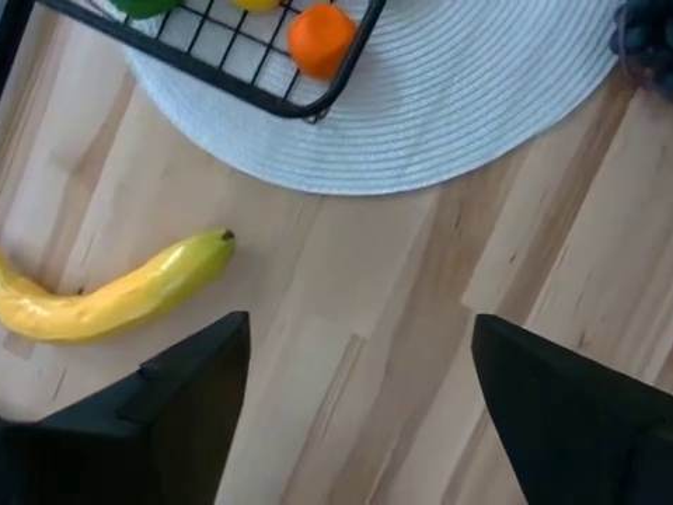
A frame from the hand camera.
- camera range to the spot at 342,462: 31.2 centimetres
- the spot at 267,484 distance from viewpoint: 31.8 centimetres
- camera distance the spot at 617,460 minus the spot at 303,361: -25.0 centimetres
